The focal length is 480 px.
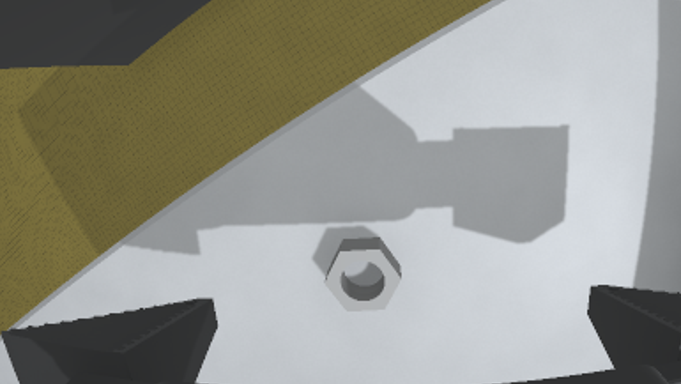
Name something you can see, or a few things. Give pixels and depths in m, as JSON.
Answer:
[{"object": "nut", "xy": [358, 292], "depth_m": 0.141}]

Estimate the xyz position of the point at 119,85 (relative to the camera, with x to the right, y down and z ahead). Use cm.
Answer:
(-38.8, -17.6, 75.6)

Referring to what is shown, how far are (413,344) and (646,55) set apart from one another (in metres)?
0.12

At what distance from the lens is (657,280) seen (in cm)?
13.7

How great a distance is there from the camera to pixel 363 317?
14.9 cm

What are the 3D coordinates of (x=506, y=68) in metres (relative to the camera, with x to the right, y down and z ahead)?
(0.047, -0.035, 0.126)

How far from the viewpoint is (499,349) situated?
0.486 feet

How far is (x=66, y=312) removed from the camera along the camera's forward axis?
16.2cm

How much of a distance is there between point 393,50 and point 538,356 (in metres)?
0.62

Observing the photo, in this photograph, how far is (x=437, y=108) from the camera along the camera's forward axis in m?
0.13

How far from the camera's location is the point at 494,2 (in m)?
0.12

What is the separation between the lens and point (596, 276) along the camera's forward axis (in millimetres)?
139

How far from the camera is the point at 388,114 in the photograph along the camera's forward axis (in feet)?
0.43
